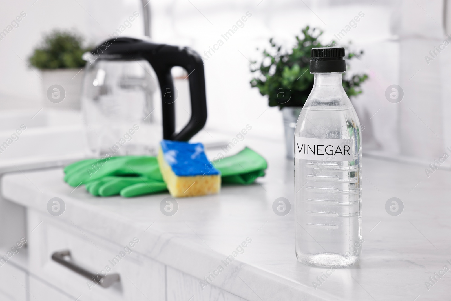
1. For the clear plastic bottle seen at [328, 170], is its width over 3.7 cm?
Yes.
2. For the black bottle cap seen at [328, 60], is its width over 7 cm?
No.
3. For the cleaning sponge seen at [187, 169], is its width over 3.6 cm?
Yes.
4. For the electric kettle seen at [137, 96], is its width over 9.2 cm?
Yes.
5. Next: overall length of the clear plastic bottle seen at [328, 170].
I'd guess 22.0 cm.
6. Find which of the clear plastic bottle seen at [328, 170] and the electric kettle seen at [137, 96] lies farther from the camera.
The electric kettle.
